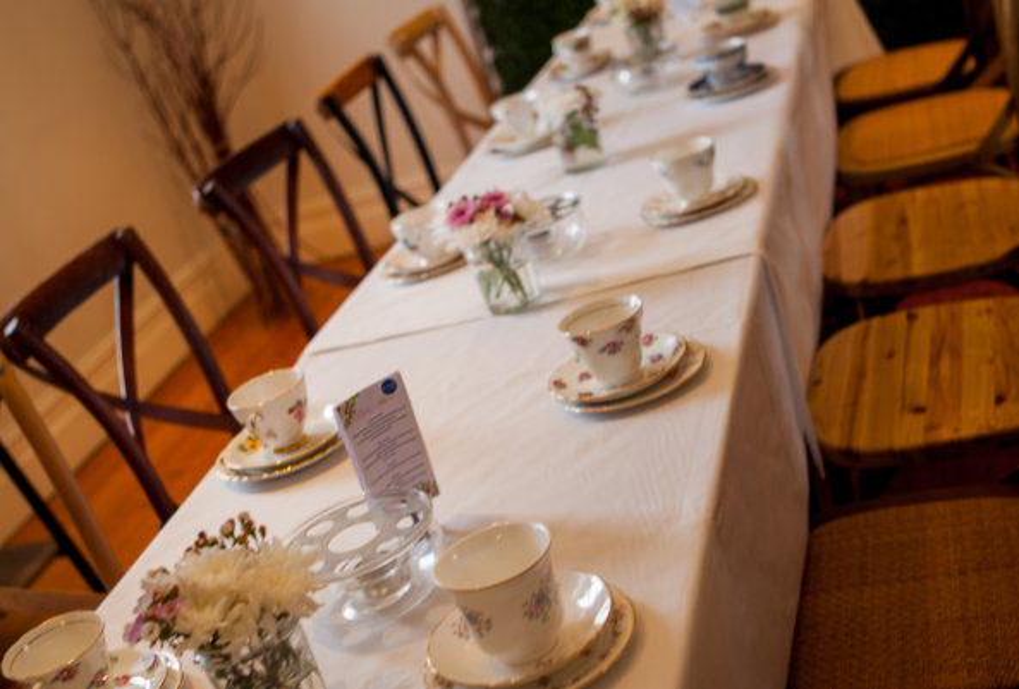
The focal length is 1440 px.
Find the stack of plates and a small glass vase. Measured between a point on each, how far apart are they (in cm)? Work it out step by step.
Stack of plates: at (645, 389), depth ~ 136.4 cm
Small glass vase: at (504, 272), depth ~ 159.0 cm
Difference in the image plane ~ 18.1 cm
Depth difference = 159.0 - 136.4 = 22.6 cm
Total distance = sqrt(difference in the image plane**2 + depth difference**2) = sqrt(18.1**2 + 22.6**2) = 29.0 cm
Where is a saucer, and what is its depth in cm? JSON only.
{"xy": [655, 389], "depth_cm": 136.3}
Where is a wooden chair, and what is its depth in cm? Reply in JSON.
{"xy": [251, 225], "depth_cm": 208.4}
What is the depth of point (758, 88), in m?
2.174
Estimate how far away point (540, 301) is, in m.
1.649
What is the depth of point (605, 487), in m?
1.258
